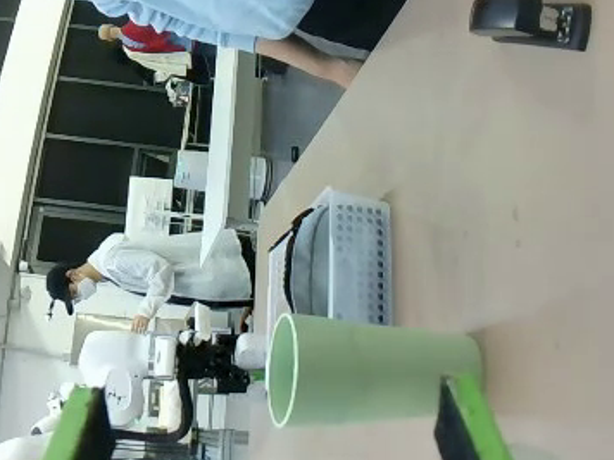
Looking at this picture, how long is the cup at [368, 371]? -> Around 17.5 cm
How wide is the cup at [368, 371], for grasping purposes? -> Around 7.2 cm
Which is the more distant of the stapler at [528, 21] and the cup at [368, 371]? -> The cup
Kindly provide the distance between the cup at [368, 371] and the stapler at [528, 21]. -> Around 26.4 cm
